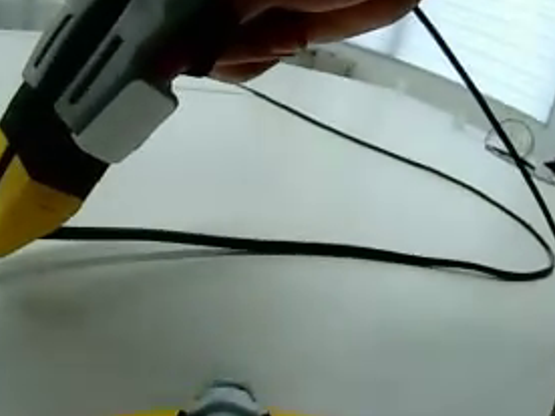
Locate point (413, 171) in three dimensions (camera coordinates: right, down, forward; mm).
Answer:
(189, -50, 569)

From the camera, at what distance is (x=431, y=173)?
23.41 inches

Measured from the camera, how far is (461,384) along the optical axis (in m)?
0.19

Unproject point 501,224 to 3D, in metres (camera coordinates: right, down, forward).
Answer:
(0.283, 0.018, 0.482)

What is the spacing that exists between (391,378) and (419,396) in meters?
0.02

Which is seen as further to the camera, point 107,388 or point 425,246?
point 425,246

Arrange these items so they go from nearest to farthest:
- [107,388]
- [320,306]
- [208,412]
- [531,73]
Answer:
[208,412]
[107,388]
[320,306]
[531,73]

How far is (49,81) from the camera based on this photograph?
0.441 feet

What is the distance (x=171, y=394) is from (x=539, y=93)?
2.69 m

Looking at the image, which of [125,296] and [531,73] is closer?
[125,296]

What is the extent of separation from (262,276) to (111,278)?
0.266 ft

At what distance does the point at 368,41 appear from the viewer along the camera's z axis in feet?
9.54

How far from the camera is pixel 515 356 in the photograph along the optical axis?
22.8cm

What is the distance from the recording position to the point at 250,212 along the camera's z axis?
297 mm

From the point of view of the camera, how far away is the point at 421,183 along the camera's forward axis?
0.52m

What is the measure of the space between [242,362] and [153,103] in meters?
0.11

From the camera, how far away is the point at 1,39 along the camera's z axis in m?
0.73

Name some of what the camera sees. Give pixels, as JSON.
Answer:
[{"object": "cable gland", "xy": [222, 408]}]
